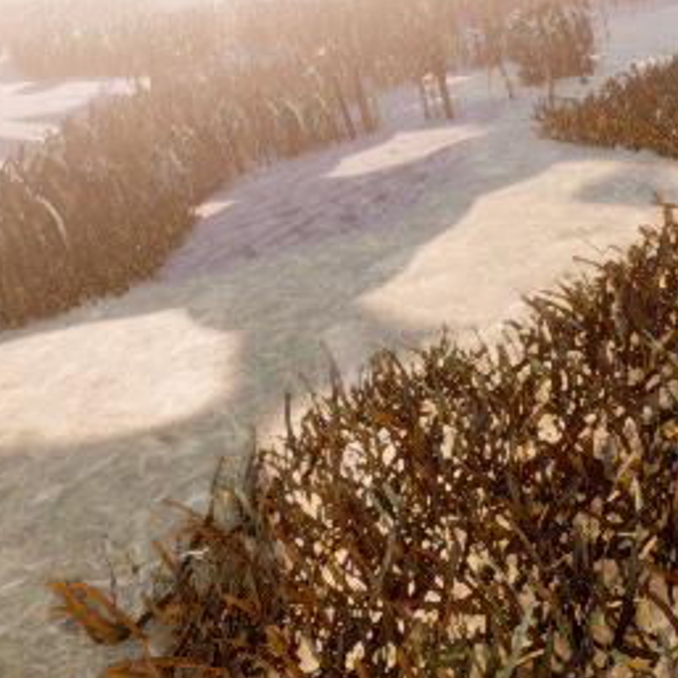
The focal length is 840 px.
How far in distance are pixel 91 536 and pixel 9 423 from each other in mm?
2150

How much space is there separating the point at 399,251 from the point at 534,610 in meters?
5.07

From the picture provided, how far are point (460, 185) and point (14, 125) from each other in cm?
1437

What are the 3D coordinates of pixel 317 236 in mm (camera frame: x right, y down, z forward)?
(-254, -1188, 9242)

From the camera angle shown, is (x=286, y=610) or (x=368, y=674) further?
(x=286, y=610)

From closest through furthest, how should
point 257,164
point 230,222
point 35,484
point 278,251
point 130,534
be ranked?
point 130,534
point 35,484
point 278,251
point 230,222
point 257,164

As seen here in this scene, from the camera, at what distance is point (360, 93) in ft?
45.5

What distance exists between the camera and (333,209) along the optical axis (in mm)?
10145

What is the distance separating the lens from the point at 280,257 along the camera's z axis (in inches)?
349

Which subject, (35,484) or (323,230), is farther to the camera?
(323,230)

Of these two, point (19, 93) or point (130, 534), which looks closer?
point (130, 534)

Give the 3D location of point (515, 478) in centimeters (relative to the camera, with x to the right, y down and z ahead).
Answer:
(79, 58, 416)

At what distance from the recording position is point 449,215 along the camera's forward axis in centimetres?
874

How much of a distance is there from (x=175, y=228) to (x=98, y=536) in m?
6.26

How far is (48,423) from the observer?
6421 mm

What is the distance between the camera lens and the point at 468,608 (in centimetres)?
362

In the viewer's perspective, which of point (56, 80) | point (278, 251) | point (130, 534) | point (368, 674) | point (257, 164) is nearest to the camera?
point (368, 674)

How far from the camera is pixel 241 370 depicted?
21.1 ft

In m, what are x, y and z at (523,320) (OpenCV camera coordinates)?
(1.17, -0.18, 5.64)

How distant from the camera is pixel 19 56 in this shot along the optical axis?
2545 cm

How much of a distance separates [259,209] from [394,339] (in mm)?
5404

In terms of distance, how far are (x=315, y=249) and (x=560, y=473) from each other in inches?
200

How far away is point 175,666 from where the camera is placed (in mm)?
3641
